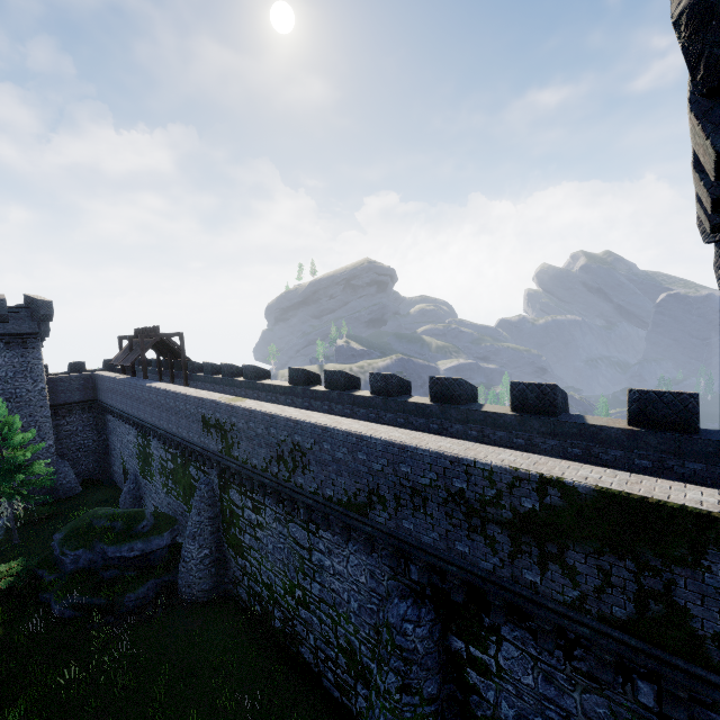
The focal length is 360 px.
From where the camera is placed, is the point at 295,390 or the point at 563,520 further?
the point at 295,390

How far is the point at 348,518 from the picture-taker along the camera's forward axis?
1099 cm

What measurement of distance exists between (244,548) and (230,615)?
332cm

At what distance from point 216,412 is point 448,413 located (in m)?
10.4

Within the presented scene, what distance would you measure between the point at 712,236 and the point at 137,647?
83.8 ft

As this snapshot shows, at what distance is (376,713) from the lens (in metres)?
9.37

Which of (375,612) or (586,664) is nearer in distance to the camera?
(586,664)

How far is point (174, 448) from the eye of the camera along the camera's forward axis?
21812 mm

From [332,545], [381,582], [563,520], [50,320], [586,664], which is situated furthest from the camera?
[50,320]

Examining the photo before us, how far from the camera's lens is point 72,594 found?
1781 cm

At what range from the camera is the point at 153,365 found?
1401 inches

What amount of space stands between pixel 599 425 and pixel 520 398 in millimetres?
2185

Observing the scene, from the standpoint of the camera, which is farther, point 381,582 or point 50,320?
point 50,320

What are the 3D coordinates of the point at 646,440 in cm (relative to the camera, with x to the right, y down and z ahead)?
(705, 198, 886)

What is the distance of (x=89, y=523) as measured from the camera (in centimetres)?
2106

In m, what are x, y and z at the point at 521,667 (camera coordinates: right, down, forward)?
(3.59, 6.84, 8.00)

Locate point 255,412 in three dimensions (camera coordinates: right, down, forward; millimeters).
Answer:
(-4033, 2028, 13953)

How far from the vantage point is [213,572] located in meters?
18.3

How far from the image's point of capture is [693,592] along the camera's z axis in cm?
543

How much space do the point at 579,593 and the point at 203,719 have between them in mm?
13807

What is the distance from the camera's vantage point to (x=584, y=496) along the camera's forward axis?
6328 millimetres

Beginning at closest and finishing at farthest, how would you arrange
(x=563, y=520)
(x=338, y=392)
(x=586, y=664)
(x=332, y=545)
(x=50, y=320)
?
1. (x=563, y=520)
2. (x=586, y=664)
3. (x=332, y=545)
4. (x=338, y=392)
5. (x=50, y=320)

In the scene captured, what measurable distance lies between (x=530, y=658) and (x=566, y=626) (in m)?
1.78
